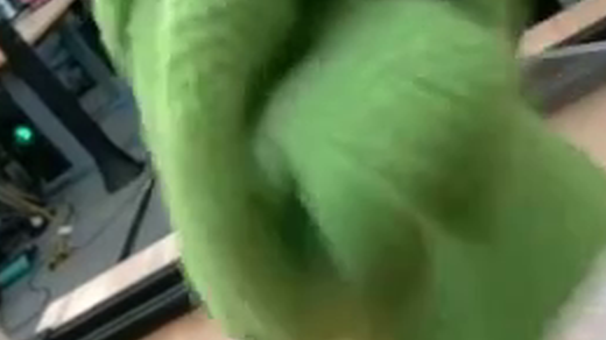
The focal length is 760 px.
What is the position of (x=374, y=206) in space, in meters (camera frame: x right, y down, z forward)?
(0.008, 0.004, 0.086)

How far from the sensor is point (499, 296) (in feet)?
0.31

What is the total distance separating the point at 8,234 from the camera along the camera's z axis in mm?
4632

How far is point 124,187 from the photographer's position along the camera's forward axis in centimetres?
439.2

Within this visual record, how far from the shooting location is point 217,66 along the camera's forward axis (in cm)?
9.2

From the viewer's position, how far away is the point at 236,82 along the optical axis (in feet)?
0.30

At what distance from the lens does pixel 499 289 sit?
0.312 feet

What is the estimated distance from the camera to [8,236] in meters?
4.62

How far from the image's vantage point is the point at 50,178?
16.309 ft

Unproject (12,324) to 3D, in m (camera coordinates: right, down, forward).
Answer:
(-1.348, 0.736, 3.664)

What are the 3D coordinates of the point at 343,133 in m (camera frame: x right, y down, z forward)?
(0.005, -0.004, 0.086)

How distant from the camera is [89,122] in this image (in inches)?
169.62
